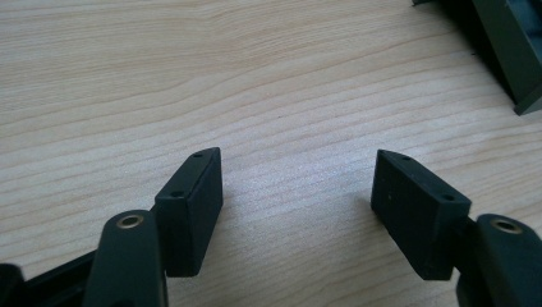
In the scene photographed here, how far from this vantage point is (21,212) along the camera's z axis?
0.106 metres

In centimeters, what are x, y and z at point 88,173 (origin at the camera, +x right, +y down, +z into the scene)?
(-7.6, 0.8, 11.5)

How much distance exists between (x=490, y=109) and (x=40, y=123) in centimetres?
21.2

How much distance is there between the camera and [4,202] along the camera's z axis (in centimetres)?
10.8

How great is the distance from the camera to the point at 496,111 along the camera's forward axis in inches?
5.18

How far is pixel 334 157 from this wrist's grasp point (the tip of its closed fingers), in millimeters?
19

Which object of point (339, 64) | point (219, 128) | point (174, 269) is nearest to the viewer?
point (174, 269)

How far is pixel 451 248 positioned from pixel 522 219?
0.068 metres

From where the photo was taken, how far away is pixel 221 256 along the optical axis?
9.9 centimetres

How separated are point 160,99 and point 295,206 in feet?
0.273

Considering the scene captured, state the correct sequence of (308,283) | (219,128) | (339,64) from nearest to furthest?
(308,283), (219,128), (339,64)

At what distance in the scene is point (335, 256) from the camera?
10.0cm

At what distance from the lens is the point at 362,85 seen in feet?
0.460

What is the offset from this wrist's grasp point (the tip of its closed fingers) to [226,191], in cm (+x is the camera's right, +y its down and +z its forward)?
(-2.7, 0.8, -0.2)

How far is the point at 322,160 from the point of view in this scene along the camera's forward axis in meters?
0.119

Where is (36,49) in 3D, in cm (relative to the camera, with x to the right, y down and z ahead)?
(-12.9, -5.7, 15.1)

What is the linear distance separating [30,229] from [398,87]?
170 millimetres

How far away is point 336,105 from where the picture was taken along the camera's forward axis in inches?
5.26

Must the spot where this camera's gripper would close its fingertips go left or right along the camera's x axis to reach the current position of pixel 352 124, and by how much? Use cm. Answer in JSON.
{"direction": "right", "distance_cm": 2.8}

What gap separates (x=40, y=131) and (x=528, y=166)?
215 millimetres

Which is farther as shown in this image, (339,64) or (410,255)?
(339,64)

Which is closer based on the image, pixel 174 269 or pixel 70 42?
pixel 174 269

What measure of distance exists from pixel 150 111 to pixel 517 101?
0.176m

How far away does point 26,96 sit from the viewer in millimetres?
135

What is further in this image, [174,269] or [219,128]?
[219,128]

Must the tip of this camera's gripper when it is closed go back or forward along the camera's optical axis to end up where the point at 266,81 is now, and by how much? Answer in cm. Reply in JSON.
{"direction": "forward", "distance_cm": 2.8}

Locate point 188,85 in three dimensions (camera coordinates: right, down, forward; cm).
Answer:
(-4.2, -3.5, 13.9)
